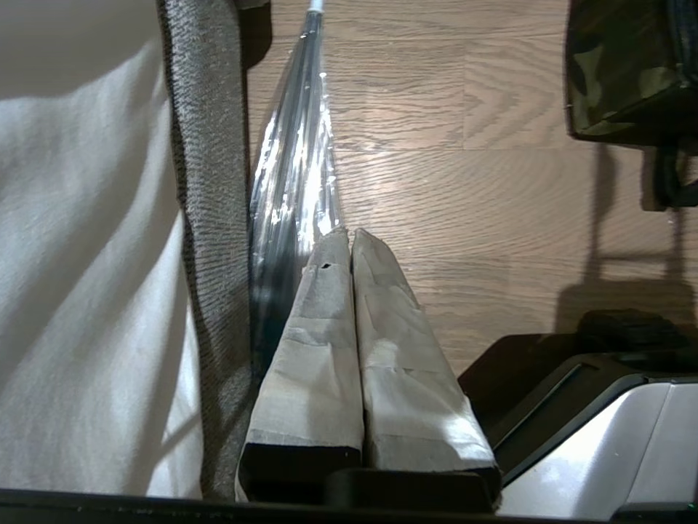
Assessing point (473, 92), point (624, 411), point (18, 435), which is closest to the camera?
point (18, 435)

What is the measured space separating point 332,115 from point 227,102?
0.226m

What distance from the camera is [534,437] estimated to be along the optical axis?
0.454 m

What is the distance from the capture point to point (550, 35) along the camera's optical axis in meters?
0.588

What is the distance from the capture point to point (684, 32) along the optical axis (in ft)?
1.398

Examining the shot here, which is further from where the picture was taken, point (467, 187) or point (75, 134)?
point (467, 187)

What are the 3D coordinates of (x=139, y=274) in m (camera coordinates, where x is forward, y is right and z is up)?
(0.203, -0.094, -0.006)

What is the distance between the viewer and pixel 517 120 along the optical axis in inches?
23.71

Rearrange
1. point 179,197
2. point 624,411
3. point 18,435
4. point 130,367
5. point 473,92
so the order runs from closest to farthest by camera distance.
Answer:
point 18,435 → point 130,367 → point 179,197 → point 624,411 → point 473,92

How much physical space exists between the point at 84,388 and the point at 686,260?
0.708 m

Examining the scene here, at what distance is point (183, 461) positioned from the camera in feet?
0.799

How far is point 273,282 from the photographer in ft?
1.807

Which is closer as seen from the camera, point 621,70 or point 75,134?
point 75,134

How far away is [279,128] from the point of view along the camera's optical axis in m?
0.568

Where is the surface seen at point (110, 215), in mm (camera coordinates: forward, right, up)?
(180, -95, 19)

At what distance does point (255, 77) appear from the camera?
58.8cm

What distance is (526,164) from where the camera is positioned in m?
0.611

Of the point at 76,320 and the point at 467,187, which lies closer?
the point at 76,320

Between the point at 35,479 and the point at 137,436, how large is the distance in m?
0.058

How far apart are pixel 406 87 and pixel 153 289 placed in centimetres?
46.9

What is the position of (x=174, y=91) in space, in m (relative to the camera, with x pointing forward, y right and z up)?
(0.274, -0.105, 0.102)

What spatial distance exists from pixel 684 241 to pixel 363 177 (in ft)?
1.357

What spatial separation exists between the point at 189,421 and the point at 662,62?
494 mm
